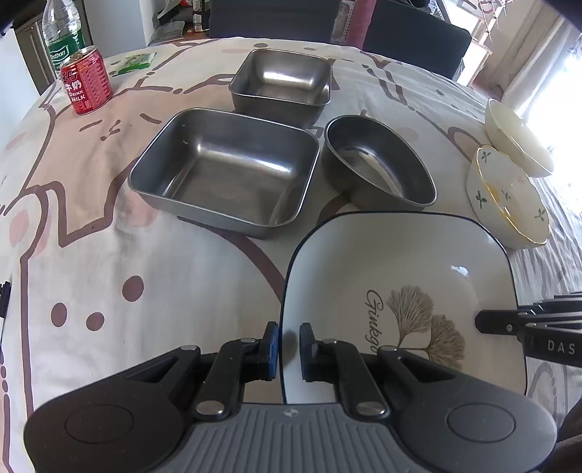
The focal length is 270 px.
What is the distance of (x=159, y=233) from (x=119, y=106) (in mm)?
236

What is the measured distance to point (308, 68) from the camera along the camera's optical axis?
0.296 m

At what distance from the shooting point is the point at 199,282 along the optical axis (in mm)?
199

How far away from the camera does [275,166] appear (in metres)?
0.245

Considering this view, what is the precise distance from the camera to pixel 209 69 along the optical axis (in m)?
0.316

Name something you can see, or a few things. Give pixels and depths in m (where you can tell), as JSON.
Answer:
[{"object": "smaller steel tray", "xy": [282, 78], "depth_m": 0.311}, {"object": "rounded steel bowl", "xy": [378, 160], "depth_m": 0.258}, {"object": "red can", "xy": [86, 82]}, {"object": "square white plate", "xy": [400, 273], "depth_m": 0.186}, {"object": "bottle", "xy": [62, 36]}, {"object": "large square steel tray", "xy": [226, 171], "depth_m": 0.241}]

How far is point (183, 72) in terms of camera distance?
309mm

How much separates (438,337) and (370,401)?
0.151 m

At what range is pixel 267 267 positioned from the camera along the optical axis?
211mm

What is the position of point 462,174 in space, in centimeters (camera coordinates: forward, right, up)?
(29.6, 23.1, 12.3)

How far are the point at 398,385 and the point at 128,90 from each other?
17.83 inches

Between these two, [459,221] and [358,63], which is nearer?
[459,221]

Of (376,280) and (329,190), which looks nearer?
(376,280)

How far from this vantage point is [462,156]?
1.025ft

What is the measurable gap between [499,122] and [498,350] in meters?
0.477

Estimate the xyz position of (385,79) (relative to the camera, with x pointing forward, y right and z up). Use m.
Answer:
(0.364, 0.164, 0.319)

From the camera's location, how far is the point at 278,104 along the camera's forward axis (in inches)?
9.20

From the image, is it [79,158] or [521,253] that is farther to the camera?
[521,253]
